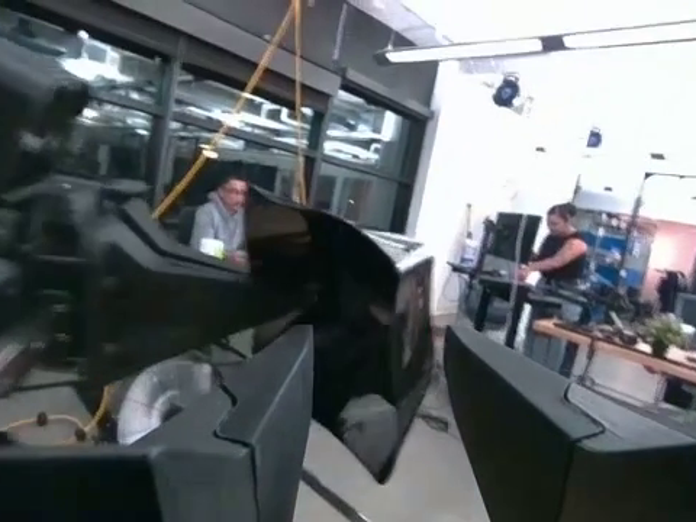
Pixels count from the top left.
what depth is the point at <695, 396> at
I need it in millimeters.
~3729 millimeters
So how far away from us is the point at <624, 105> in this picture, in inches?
~174.8 inches
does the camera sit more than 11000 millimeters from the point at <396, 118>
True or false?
False
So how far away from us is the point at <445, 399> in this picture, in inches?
~139.8 inches
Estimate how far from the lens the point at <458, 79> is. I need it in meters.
~4.957 meters
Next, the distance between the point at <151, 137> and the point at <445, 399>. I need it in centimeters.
~293.1 centimeters
